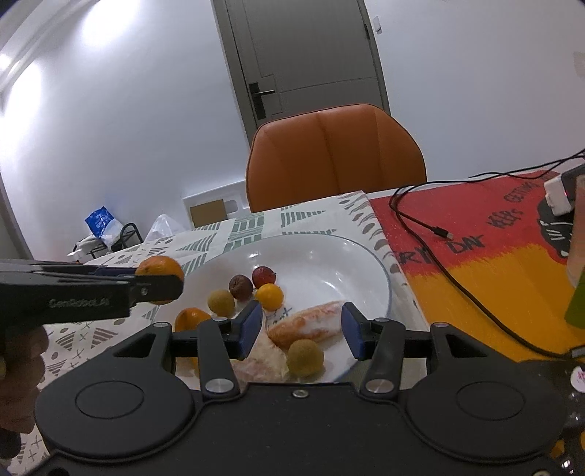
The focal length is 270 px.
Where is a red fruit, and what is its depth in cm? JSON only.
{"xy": [263, 275], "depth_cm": 25.9}
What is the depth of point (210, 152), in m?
1.56
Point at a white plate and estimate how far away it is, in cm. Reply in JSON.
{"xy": [315, 268], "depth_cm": 26.4}
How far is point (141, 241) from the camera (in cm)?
179.2
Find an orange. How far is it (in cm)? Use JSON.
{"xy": [155, 265], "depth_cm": 18.6}
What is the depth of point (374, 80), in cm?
138.8
